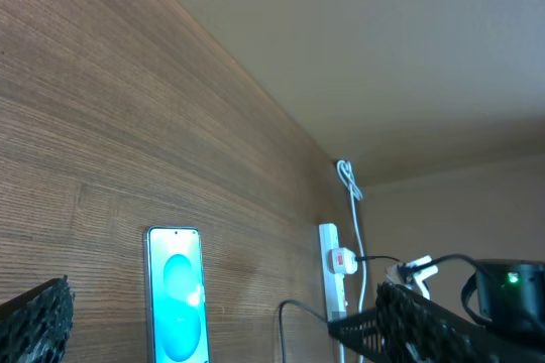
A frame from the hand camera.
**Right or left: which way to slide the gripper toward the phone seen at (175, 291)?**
left

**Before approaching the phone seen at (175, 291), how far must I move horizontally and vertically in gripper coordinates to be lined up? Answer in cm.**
left 5.1 centimetres, then down 15.0 centimetres

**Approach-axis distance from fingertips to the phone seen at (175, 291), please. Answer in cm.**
15.5 centimetres

